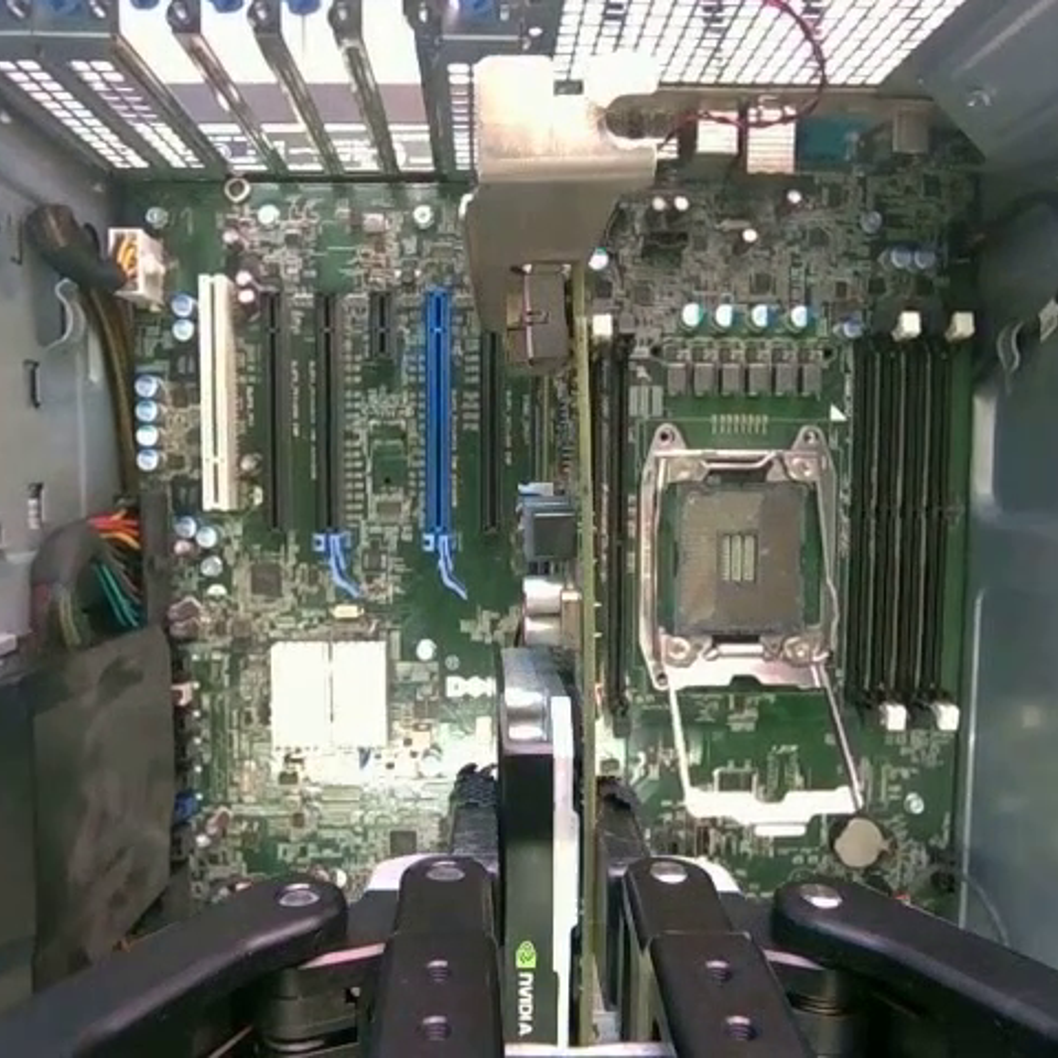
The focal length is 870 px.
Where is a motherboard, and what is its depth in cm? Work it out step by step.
Position in the image: (355, 457)
Endpoints: (177, 515), (960, 520)
Size in pixels = √((960 − 177)² + (520 − 515)²) = 783 px
Real size ≈ 30.2 cm
Depth = focal length × real size ÷ size in pixels = 870 × 30.2 ÷ 783 = 33.6 cm
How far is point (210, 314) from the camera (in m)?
0.32
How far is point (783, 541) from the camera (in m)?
0.34
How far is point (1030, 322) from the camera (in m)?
0.30
